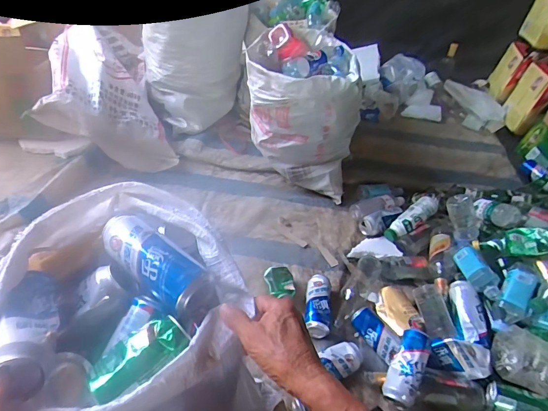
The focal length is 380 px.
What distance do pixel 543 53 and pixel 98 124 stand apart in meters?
2.054

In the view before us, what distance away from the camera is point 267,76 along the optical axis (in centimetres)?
114.7

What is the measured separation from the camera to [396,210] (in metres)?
1.361

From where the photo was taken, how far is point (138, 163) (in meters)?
1.328

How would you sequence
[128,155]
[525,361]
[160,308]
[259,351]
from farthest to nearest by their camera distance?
[128,155], [525,361], [160,308], [259,351]

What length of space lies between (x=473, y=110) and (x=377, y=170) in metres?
0.752

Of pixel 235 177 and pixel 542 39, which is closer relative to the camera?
pixel 235 177

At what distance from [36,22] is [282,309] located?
2112 mm

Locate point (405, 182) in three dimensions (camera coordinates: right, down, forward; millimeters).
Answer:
(500, -89, 1516)

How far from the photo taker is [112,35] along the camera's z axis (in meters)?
1.549

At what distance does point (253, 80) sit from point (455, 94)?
1329 mm

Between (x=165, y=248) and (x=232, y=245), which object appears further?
(x=232, y=245)

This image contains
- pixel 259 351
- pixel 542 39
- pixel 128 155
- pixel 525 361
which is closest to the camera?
pixel 259 351

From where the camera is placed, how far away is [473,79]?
7.904 ft

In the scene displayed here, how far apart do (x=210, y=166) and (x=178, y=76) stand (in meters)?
0.364

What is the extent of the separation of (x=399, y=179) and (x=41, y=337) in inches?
54.04

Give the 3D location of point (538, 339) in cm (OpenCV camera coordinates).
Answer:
(58.0, 29.5, 89.6)

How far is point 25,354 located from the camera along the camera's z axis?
34.9 centimetres

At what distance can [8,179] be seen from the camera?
1279 millimetres

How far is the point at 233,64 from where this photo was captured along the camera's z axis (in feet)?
5.012

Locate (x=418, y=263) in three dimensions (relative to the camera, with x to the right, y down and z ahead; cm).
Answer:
(43.5, 17.7, 120.6)

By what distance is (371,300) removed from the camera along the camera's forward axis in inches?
43.14

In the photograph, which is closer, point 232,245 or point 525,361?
point 525,361
